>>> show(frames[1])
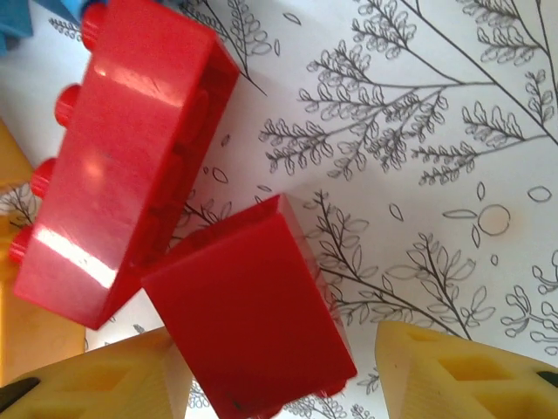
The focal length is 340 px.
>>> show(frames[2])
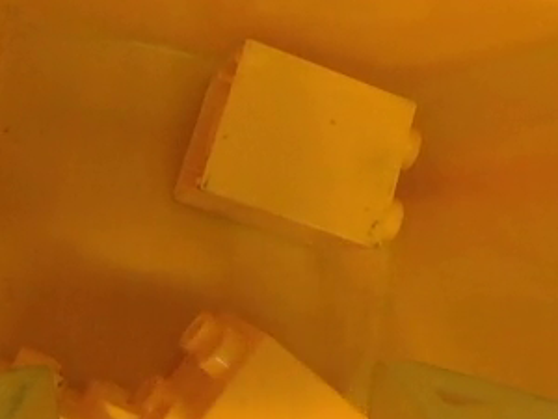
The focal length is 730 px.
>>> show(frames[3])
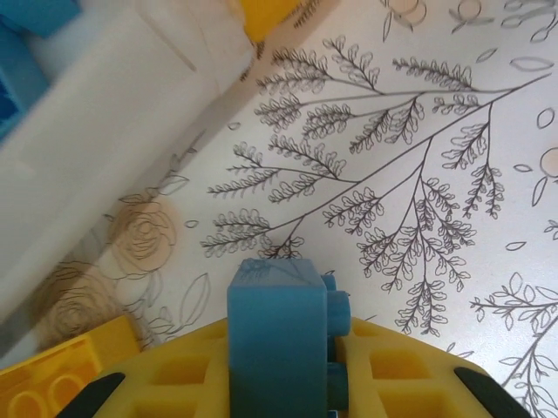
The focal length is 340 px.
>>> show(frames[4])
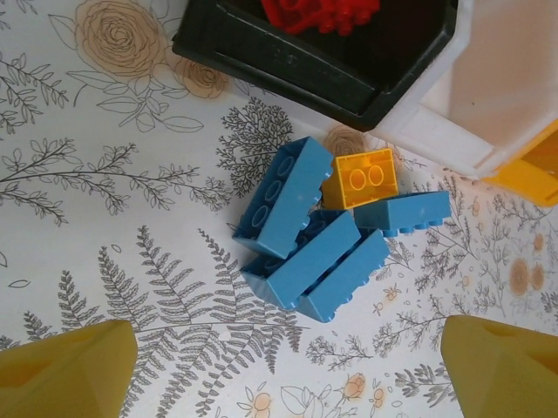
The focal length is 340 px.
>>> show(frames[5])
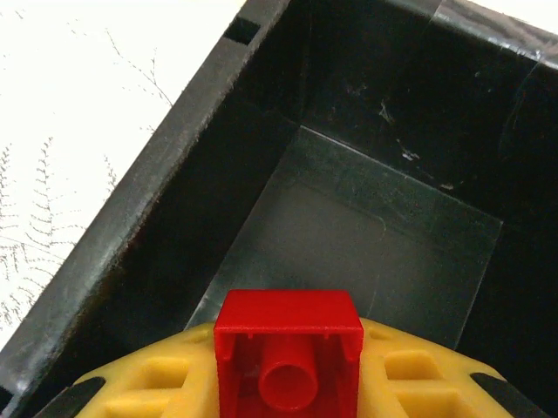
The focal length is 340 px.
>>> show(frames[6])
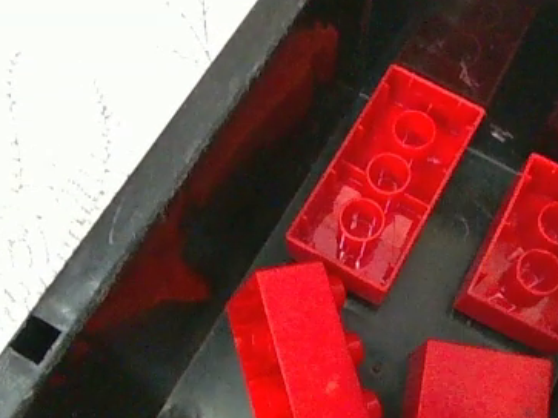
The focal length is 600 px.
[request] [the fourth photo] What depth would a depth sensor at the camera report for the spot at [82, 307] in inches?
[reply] 6.0
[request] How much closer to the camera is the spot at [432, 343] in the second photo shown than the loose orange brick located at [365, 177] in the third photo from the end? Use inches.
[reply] 2.2
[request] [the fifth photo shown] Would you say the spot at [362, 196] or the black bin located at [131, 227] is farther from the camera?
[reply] spot at [362, 196]
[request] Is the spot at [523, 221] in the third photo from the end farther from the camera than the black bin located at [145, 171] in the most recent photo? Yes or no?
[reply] Yes
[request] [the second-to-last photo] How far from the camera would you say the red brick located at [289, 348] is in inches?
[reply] 2.9
